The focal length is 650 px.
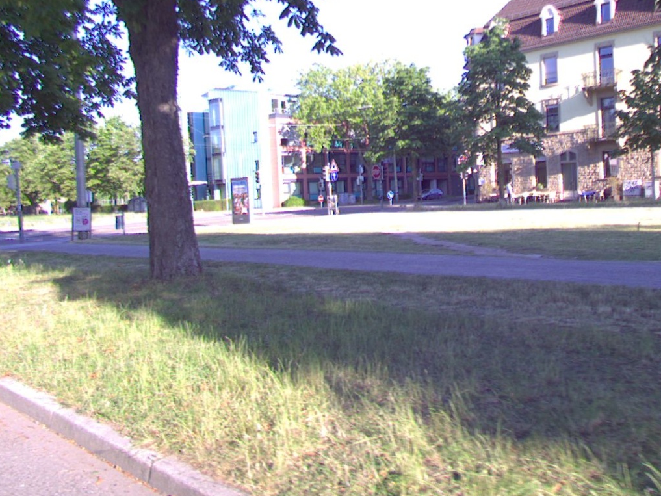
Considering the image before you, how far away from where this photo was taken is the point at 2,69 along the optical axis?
720 inches

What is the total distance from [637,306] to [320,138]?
224 ft

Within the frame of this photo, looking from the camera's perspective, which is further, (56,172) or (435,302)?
(56,172)

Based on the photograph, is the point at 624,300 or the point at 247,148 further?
the point at 247,148

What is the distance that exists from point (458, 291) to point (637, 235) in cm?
762

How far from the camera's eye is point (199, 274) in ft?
33.1

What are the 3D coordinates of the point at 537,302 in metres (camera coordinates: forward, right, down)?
(6.62, 2.17, 0.56)

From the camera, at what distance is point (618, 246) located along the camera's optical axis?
38.5 feet

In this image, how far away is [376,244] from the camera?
1580 centimetres

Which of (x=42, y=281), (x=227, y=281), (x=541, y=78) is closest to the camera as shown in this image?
(x=227, y=281)

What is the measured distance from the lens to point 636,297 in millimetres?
6248

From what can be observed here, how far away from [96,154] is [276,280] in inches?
2574

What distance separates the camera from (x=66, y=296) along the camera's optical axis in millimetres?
9824

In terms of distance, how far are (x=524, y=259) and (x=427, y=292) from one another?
3.26 m

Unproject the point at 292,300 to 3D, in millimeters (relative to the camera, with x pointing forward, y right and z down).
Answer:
(8020, -431, 605)

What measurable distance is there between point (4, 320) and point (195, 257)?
8.88ft

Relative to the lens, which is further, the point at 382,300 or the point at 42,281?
the point at 42,281

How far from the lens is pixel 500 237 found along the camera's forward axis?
1541 centimetres

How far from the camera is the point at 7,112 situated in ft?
68.9

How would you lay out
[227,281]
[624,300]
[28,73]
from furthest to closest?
[28,73] > [227,281] > [624,300]

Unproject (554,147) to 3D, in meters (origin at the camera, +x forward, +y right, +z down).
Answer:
(45.81, 16.47, -7.13)

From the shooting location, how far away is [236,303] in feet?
26.0

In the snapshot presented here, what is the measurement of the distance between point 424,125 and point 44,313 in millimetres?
30782
